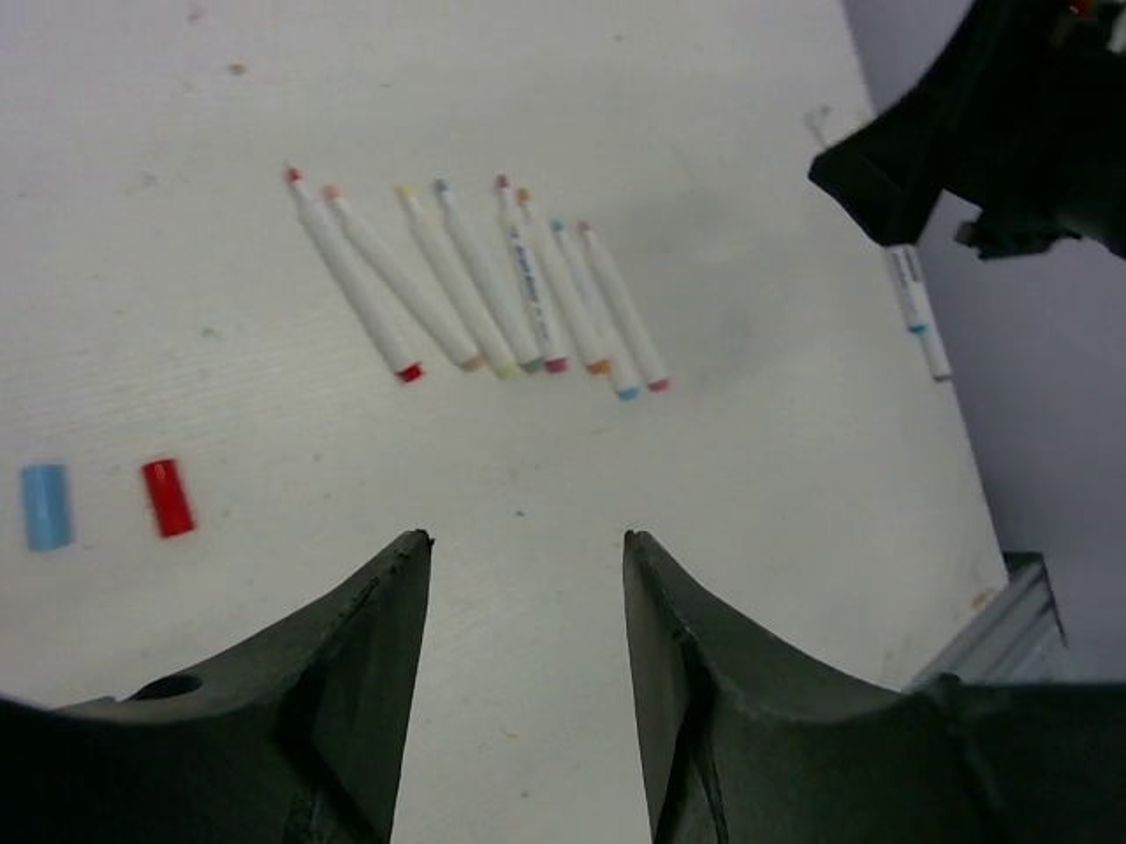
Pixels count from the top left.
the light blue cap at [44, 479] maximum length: 0.031 m
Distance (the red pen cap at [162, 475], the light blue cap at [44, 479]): 0.038 m
